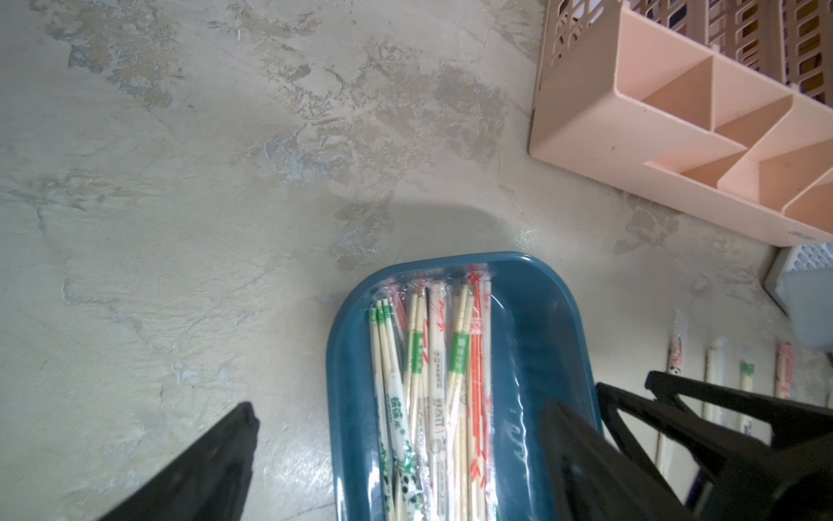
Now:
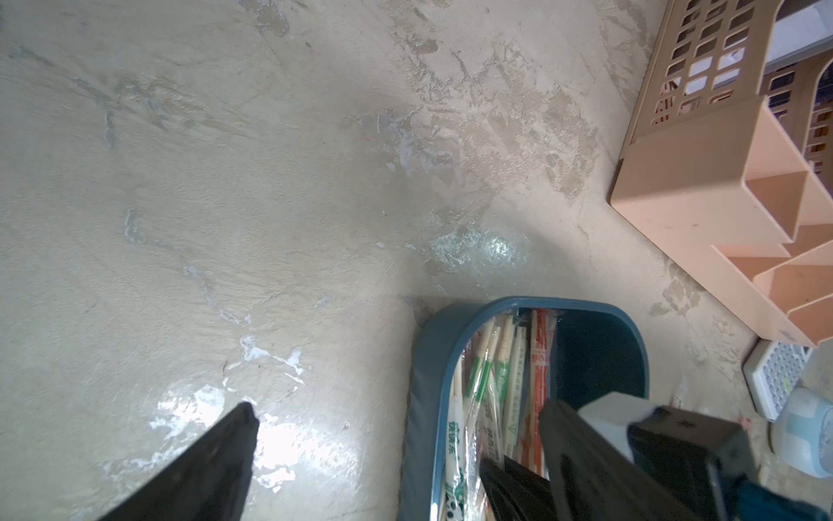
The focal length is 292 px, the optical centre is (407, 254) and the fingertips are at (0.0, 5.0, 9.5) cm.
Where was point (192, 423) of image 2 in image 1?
[141, 447]
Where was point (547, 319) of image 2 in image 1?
[481, 284]
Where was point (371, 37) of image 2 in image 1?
[246, 82]
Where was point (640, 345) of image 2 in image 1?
[559, 285]
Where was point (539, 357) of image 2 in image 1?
[474, 323]
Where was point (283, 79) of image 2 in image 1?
[173, 140]
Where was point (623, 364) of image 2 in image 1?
[558, 312]
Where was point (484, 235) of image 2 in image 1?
[394, 221]
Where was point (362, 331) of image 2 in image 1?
[285, 336]
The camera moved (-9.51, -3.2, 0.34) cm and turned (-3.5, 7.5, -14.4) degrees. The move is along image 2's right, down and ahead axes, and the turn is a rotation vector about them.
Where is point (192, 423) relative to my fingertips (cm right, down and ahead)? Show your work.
Same point in image 1: (141, 447)
Lens distortion: small
Corrected for the turn = (141, 447) rotated by (3.5, -7.5, 14.4) degrees = (27, 365)
Disparity in x = 27 - 192 = -165 px
Pixels from centre = 27 - 407 = -380 px
Depth = (focal length · move right - pixels from centre · move ahead) / disparity = (292 · (-9.51) - (-380) · 0.34) / (-165) = (-2776.92 - (-129.2)) / (-165) = -2647.72 / (-165) = 16.0 cm
Right of the camera ≈ -11.7 cm
Down from the camera ≈ 8.7 cm
Offset = (right, down, depth) - fingertips = (-11.7, 8.7, 16.0) - (0.0, 5.0, 9.5) = (-11.7, 3.7, 6.5) cm
Between the fingers? no
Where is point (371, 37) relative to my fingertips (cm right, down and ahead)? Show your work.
Same point in image 1: (246, 82)
Lens distortion: small
Corrected for the turn = (246, 82) rotated by (3.5, -7.5, 14.4) degrees = (242, -3)
Disparity in x = 242 - 371 = -129 px
Pixels from centre = 242 - 407 = -165 px
Depth = (focal length · move right - pixels from centre · move ahead) / disparity = (292 · (-9.51) - (-165) · 0.34) / (-129) = (-2776.92 - (-56.1)) / (-129) = -2720.82 / (-129) = 21.1 cm
Right of the camera ≈ -2.5 cm
Down from the camera ≈ -14.7 cm
Offset = (right, down, depth) - fingertips = (-2.5, -14.7, 21.1) - (0.0, 5.0, 9.5) = (-2.5, -19.7, 11.6) cm
Between the fingers? no
